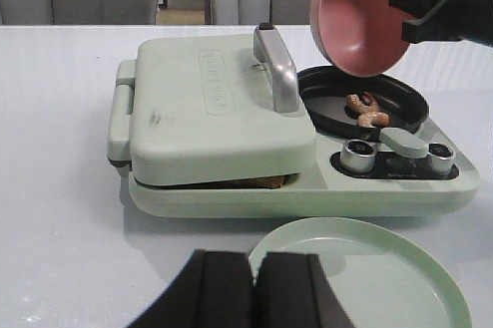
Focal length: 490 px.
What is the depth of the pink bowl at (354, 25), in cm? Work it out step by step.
Real span ~ 11.2 cm
Edge pixels: (310, 18), (410, 18)
Apparent span = 410 - 310 = 100 px
Depth = focal length * real span / apparent span = 490 * 11.2 / 100 = 54.9 cm
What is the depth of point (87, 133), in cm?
58.5
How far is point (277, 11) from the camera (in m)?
1.415
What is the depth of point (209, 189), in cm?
41.6
